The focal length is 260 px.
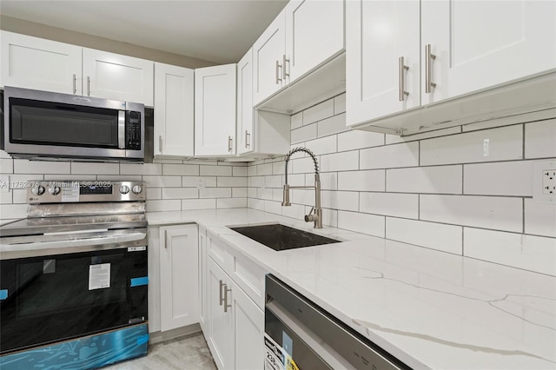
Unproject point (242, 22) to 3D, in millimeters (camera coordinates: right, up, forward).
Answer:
(-279, 1292, 2029)

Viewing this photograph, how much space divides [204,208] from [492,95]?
7.81 feet

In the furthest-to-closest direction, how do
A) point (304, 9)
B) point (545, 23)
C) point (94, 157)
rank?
point (94, 157) > point (304, 9) > point (545, 23)

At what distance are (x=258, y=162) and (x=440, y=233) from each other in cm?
179

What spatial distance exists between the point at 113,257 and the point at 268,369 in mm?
1299

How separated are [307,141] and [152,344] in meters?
1.88

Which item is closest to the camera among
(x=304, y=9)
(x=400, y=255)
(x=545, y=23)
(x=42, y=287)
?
(x=545, y=23)

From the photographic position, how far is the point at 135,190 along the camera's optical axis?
2197mm

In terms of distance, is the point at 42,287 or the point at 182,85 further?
the point at 182,85

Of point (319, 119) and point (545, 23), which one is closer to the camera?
point (545, 23)

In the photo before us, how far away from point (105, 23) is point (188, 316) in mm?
2414

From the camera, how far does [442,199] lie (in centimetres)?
101

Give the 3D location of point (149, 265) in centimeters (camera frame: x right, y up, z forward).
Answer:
(-92, -58, 184)

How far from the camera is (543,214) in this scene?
75 cm

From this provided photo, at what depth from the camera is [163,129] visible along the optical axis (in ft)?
7.03

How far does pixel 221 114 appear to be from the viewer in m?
2.16

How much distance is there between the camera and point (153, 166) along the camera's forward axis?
2.36 meters

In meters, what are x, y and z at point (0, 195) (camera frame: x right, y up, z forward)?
(-2.05, -0.08, 1.89)

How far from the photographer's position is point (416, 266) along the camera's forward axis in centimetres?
84

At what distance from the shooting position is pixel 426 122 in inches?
38.2

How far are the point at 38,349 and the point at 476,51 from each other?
2449mm

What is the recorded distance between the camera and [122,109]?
190 centimetres

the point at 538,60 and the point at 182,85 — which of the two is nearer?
the point at 538,60
